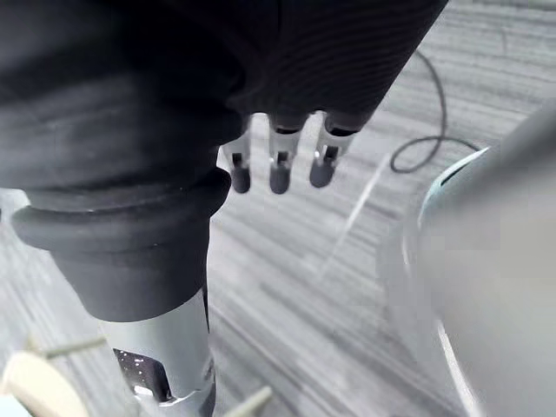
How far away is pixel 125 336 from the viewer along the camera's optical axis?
0.063 m

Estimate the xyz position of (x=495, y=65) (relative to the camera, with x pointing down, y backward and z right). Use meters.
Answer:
(-0.298, -0.490, 0.431)

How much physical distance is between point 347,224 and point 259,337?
398 mm

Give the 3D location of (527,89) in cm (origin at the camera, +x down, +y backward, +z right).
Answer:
(-24.2, -46.5, 47.0)

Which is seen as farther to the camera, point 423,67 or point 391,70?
point 423,67

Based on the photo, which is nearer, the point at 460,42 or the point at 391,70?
the point at 391,70

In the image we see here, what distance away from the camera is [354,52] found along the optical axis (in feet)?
0.175

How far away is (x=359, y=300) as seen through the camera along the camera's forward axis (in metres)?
0.597

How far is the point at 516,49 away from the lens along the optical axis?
47.3 cm

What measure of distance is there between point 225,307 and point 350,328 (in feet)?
1.243

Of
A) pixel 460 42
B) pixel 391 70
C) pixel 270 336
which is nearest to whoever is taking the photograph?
pixel 391 70

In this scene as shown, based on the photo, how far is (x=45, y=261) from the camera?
1.456m

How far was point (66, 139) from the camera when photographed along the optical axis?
0.037 metres

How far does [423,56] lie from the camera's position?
55.5 centimetres

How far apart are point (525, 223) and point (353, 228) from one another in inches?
17.75

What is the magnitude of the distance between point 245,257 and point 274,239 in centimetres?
11.3

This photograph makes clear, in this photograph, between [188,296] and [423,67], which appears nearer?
[188,296]

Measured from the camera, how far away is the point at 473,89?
0.509m

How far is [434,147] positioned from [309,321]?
1.591 feet

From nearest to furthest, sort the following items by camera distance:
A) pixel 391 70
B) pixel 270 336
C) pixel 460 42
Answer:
pixel 391 70 < pixel 460 42 < pixel 270 336

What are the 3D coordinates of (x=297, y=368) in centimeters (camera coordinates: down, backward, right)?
(37.6, -66.5, 6.8)

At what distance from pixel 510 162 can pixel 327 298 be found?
54.3cm

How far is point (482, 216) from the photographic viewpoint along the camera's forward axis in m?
0.160
